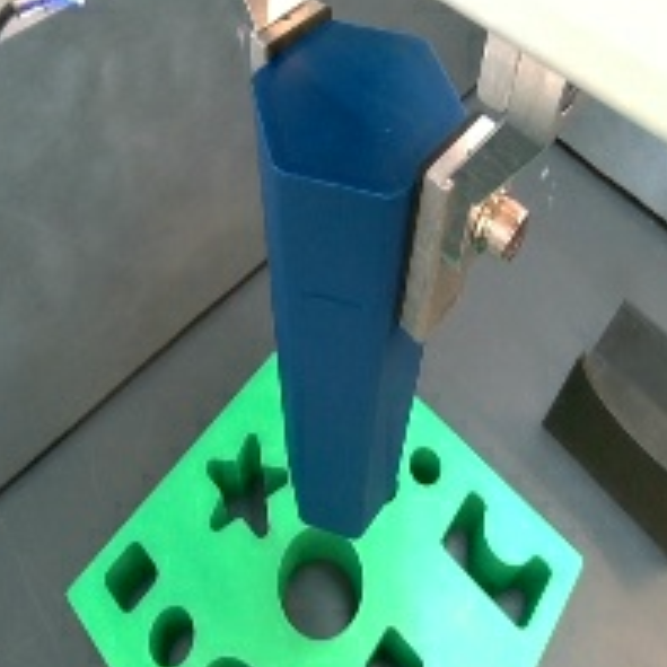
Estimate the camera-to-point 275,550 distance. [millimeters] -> 331 mm
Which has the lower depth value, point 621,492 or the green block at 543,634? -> the green block at 543,634
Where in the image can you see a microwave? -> I can't find the microwave in this picture.
